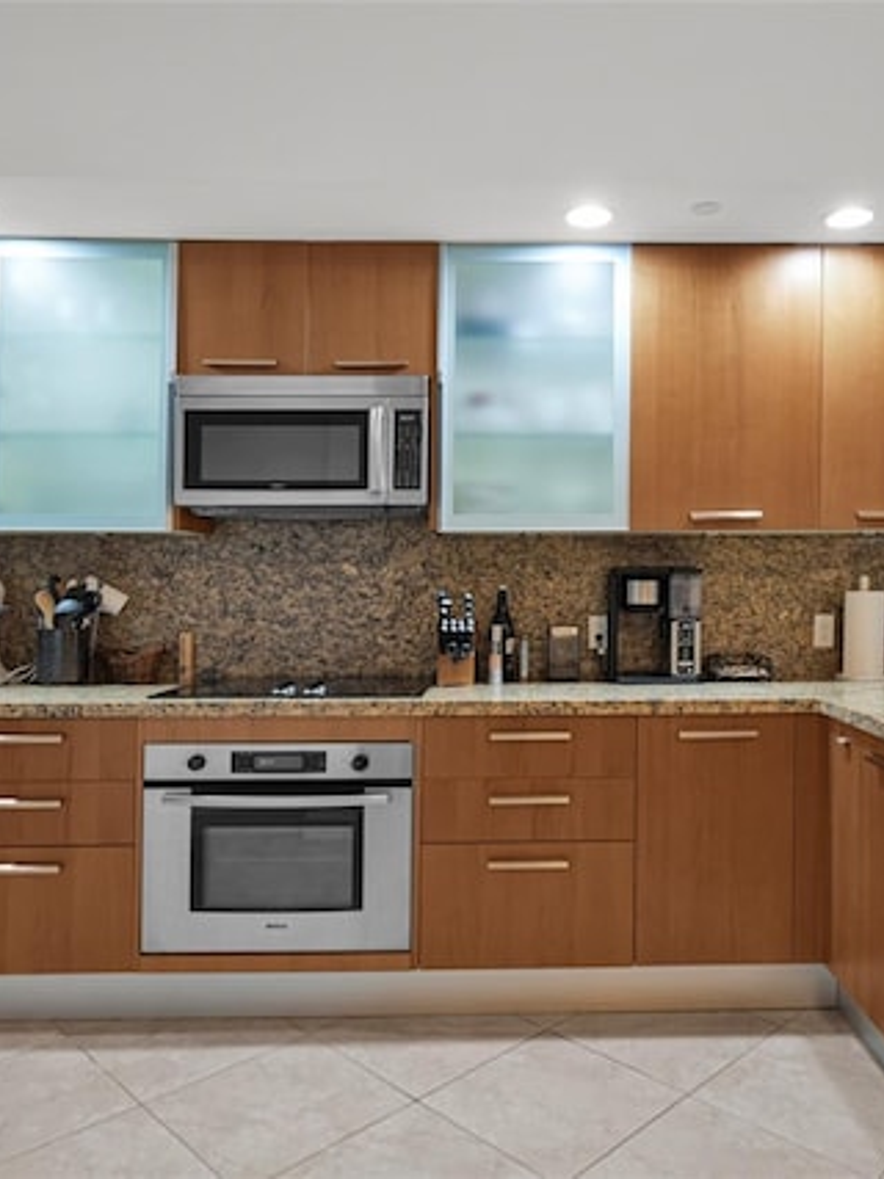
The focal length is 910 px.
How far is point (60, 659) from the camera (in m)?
2.922
